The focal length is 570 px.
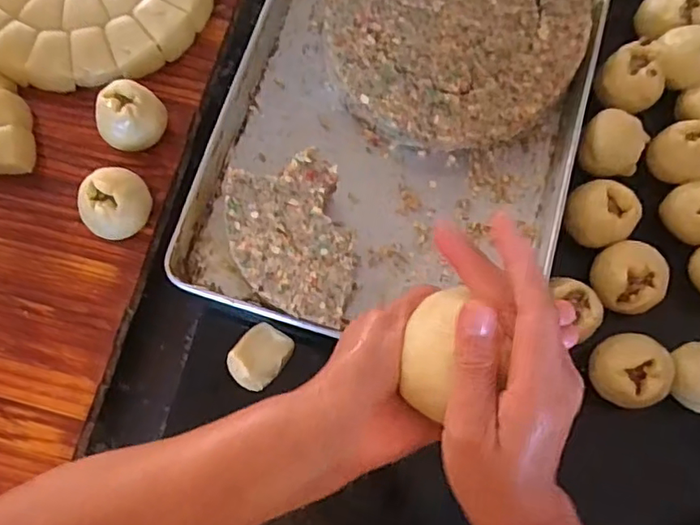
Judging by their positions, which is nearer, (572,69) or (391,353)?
(391,353)

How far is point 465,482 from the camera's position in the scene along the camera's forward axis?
11.13 inches

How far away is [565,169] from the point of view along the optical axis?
26.90 inches

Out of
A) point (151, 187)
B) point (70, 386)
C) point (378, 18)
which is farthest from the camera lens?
point (378, 18)

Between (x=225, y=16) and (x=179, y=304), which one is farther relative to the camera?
(x=225, y=16)

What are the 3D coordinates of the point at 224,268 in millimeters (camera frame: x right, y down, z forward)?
(-149, 9, 664)

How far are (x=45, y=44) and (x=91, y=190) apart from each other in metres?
0.21

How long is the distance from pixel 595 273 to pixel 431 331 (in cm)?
44.4

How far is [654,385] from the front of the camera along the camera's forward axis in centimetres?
60.9

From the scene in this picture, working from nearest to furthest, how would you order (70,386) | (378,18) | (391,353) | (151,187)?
(391,353) < (70,386) < (151,187) < (378,18)

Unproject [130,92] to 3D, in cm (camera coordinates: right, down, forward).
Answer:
(-24.2, -18.5, 62.9)

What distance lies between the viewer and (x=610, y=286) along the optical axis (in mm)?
659

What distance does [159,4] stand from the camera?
27.15 inches

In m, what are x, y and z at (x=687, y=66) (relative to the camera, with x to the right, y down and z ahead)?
(0.395, -0.228, 0.738)

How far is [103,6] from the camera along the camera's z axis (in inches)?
27.03

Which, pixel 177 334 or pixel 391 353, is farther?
pixel 177 334

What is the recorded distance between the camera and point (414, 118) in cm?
68.9

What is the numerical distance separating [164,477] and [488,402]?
6.56 inches

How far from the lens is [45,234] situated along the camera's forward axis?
25.18 inches

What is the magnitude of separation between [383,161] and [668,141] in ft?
1.07

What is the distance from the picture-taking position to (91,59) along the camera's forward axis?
2.220ft

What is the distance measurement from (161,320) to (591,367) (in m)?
0.49

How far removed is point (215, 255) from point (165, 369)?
0.474 ft
